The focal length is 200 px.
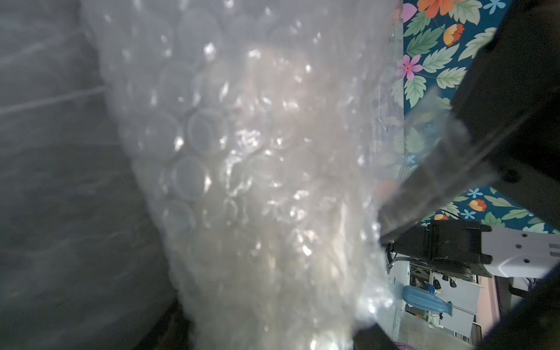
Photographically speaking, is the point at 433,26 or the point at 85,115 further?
the point at 433,26

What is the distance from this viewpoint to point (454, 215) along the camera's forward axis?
0.595m

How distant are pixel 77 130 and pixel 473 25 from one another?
0.678 meters

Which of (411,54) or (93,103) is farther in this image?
(411,54)

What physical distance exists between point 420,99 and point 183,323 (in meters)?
0.678

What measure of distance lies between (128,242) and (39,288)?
0.022 metres

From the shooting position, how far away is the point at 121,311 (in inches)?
2.83

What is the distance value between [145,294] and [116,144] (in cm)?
5.5

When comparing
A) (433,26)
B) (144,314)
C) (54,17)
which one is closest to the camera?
(54,17)

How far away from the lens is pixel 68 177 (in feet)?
0.191

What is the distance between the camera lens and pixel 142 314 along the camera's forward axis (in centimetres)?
7.7

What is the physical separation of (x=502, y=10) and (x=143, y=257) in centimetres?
69.2

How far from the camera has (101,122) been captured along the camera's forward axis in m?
0.063

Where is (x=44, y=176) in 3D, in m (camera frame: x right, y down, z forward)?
(-0.064, 0.000, 0.055)

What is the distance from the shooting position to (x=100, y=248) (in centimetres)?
6.5

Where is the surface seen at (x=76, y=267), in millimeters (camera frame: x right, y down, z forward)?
(-61, 27, 61)

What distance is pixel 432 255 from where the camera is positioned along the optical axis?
35.3cm

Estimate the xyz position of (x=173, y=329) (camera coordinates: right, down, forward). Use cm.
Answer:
(-3.3, 4.8, 6.5)

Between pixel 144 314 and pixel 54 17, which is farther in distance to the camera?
pixel 144 314

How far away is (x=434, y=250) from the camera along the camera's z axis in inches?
13.91

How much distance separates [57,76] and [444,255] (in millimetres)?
480

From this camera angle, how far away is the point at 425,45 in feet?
1.561

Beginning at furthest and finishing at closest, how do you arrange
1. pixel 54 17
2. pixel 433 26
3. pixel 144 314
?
pixel 433 26 → pixel 144 314 → pixel 54 17
